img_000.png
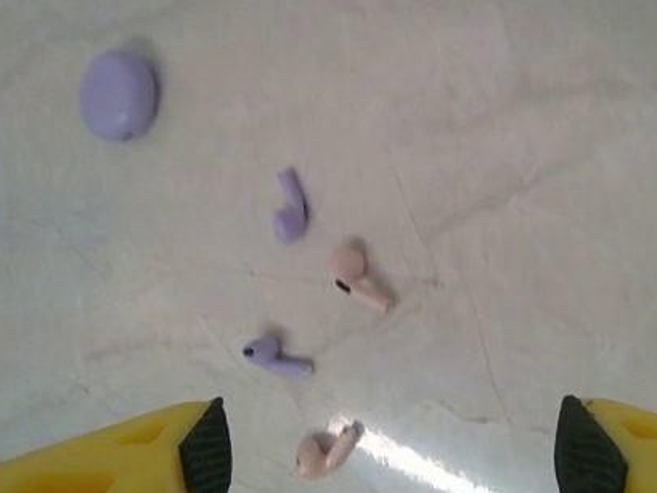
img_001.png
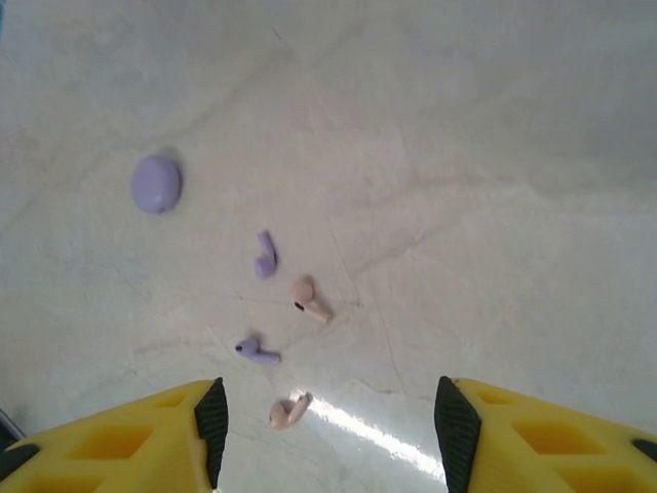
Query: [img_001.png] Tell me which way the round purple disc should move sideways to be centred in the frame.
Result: Right
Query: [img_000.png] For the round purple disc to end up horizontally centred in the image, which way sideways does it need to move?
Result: Right
